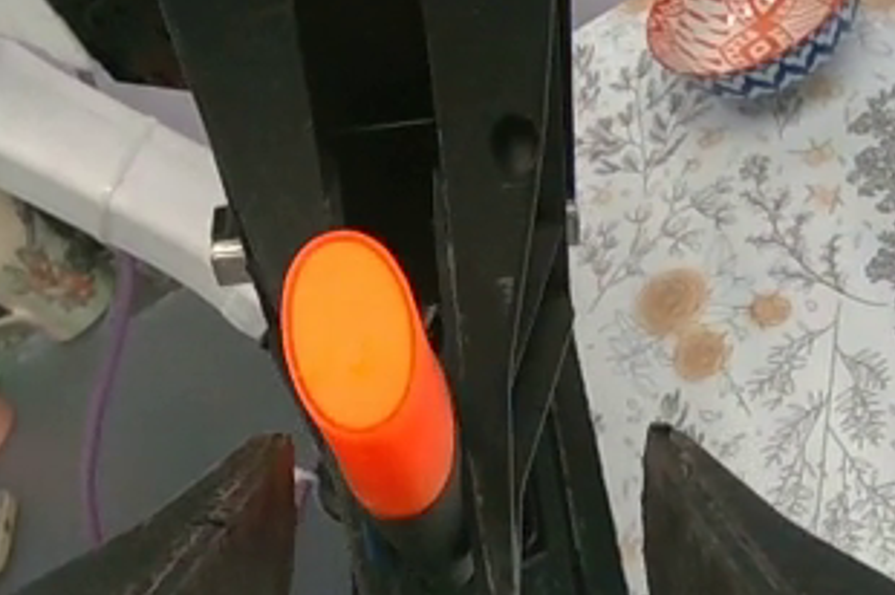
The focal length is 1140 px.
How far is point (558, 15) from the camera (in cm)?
18.7
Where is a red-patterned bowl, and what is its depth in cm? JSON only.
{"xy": [757, 7], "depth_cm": 63.2}
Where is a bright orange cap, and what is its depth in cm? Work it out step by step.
Pixel: (359, 359)
Opposite edges: (301, 401), (432, 350)
Span in pixels = sqrt((432 - 301)^2 + (401 - 350)^2) = 141 px
Actual span: about 1.6 cm
Depth = focal length * actual span / span in pixels = 1140 * 1.6 / 141 = 12.9 cm
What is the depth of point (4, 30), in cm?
36.3
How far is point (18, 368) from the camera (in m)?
0.934
